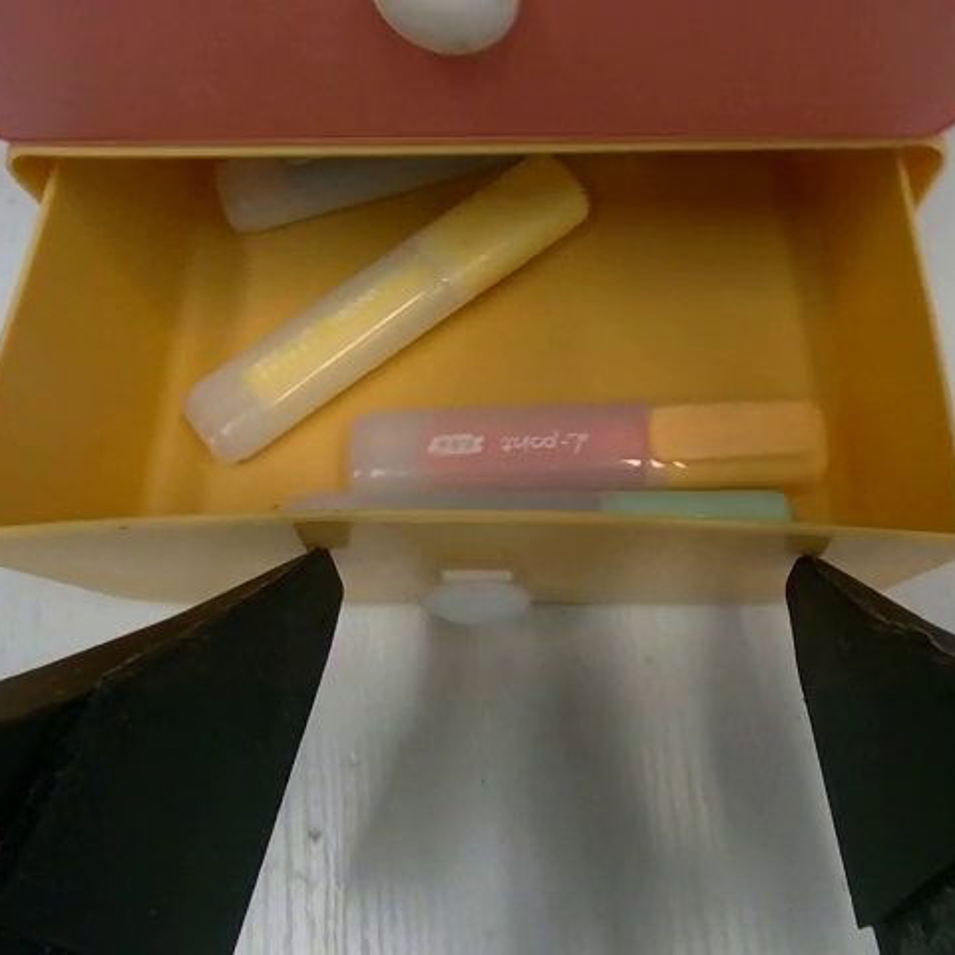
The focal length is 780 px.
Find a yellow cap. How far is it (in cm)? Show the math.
Location: (510, 219)
Endpoints: (483, 190), (529, 257)
Span in pixels = sqrt((529 - 483)^2 + (257 - 190)^2) = 81 px
Physical span: about 2.2 cm
Distance from the camera = focal length * physical span / span in pixels = 780 * 2.2 / 81 = 21.2 cm
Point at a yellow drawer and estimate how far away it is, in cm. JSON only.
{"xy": [727, 277], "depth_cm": 22.1}
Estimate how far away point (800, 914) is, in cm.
17.3
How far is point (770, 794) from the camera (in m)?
0.181
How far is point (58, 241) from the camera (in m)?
0.157
